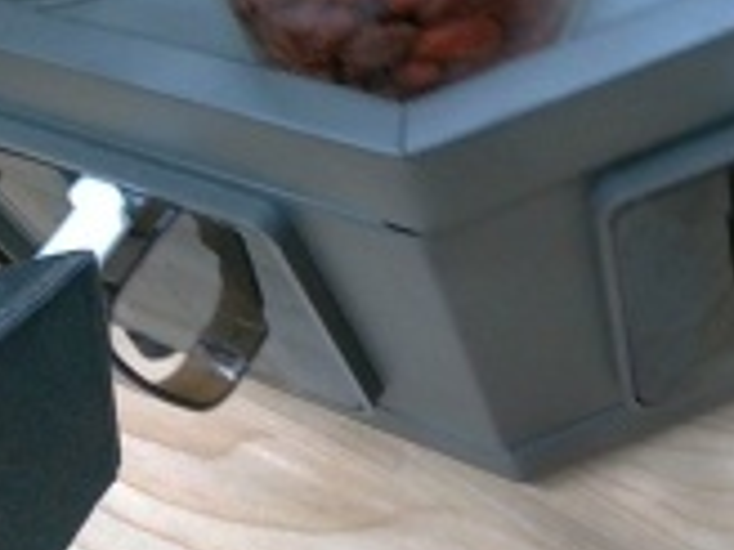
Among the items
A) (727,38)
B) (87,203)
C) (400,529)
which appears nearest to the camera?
(727,38)

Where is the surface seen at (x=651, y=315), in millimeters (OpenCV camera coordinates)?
(53, 7, 175)

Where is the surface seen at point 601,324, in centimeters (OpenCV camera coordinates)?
(4.4, 0.9, 18.0)

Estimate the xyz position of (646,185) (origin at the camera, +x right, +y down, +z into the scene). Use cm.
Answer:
(4.2, -1.4, 14.3)

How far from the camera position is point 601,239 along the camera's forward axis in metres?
0.153

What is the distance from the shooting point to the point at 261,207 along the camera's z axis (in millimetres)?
165

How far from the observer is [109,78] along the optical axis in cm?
15.6

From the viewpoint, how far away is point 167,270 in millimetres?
207

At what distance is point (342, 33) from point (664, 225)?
6.0cm

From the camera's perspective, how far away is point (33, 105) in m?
0.180

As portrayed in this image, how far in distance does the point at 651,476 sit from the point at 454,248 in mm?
115

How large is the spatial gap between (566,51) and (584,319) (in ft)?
0.202

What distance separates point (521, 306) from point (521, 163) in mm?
38

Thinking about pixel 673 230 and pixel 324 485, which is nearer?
pixel 673 230

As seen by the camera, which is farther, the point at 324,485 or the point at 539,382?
the point at 324,485

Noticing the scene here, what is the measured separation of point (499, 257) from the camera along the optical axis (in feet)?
0.509

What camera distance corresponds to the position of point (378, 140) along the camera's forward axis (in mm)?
133

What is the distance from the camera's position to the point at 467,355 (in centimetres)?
17.8

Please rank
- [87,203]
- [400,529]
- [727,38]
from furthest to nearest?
[400,529], [87,203], [727,38]

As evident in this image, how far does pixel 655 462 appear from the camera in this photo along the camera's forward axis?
236mm

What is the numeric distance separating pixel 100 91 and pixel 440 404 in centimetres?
9.4

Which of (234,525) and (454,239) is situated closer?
(454,239)

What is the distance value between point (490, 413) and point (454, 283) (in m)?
0.050
